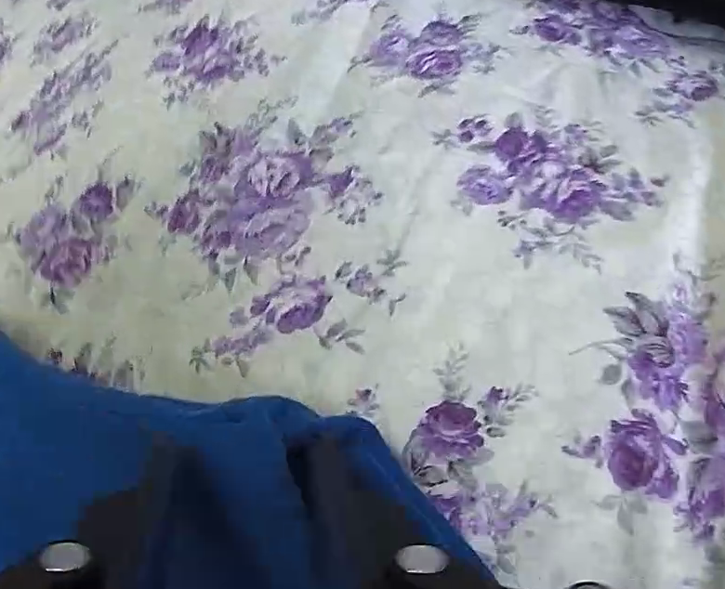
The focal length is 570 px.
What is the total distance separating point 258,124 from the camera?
209 millimetres

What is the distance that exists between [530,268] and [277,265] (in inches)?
2.95

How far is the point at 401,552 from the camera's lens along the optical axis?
0.252ft

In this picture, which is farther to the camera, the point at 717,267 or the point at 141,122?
the point at 141,122

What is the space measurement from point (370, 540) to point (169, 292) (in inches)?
4.77

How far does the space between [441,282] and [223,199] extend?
0.08m

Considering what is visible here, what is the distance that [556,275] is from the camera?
0.494 feet

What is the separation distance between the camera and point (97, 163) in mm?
211

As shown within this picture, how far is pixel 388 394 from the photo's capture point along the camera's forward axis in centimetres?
14.3

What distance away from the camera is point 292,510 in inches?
4.15

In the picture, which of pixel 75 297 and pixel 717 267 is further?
pixel 75 297

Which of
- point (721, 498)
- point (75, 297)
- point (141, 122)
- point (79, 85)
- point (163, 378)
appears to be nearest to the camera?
point (721, 498)

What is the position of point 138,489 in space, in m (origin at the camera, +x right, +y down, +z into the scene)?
(-0.036, 0.032, 0.085)

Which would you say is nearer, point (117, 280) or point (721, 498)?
point (721, 498)

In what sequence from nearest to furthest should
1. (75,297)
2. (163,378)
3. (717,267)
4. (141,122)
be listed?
(717,267) < (163,378) < (75,297) < (141,122)

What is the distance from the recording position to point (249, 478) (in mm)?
110

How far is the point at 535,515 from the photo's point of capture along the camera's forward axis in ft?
0.39

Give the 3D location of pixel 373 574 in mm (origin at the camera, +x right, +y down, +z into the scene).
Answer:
(3, 39, 74)

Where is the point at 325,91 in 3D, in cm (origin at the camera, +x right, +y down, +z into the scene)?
(-1.2, -7.8, 21.1)

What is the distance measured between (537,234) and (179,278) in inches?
4.41

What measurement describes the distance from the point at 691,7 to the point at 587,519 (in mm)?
182

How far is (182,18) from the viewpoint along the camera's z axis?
25.5 centimetres

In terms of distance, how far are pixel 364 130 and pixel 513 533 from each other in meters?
0.14
